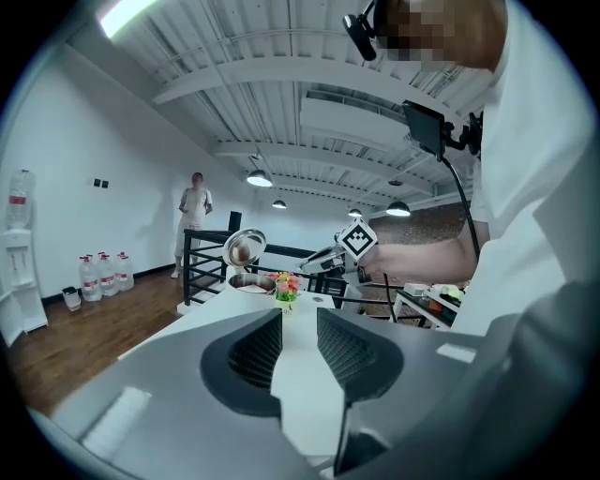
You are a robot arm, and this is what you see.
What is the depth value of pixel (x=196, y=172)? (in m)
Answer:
2.50
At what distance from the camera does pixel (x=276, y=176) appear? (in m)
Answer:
4.59
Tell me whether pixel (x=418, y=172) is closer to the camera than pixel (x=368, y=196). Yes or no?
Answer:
yes
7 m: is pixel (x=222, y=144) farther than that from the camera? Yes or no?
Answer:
no
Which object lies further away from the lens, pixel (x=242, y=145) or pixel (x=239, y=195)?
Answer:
pixel (x=239, y=195)
